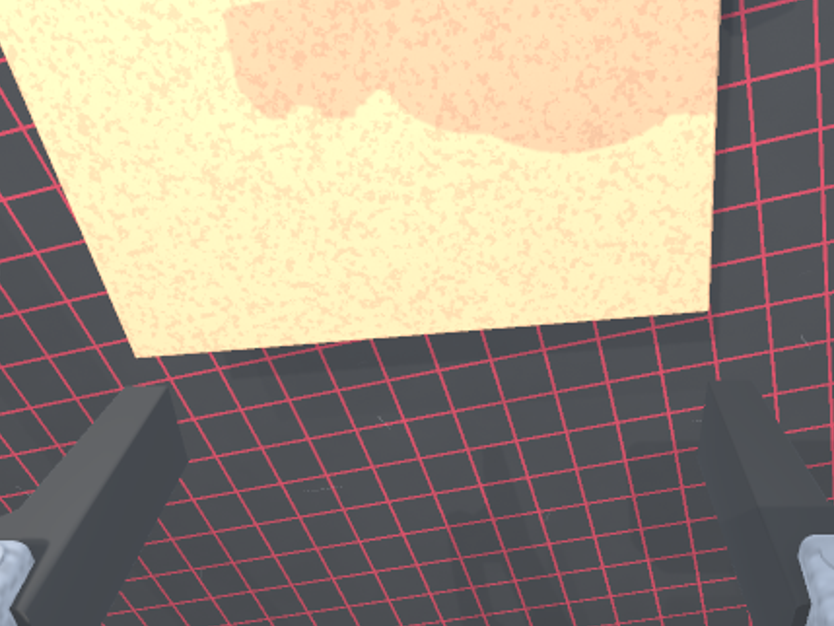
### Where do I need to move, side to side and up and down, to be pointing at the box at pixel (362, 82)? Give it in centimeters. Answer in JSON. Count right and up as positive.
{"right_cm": -3.0, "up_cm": 1.6}

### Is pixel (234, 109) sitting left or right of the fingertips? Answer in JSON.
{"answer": "left"}

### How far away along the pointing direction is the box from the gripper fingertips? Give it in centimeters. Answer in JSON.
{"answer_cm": 13.5}

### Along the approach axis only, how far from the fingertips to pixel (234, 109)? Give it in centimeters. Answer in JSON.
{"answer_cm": 13.6}

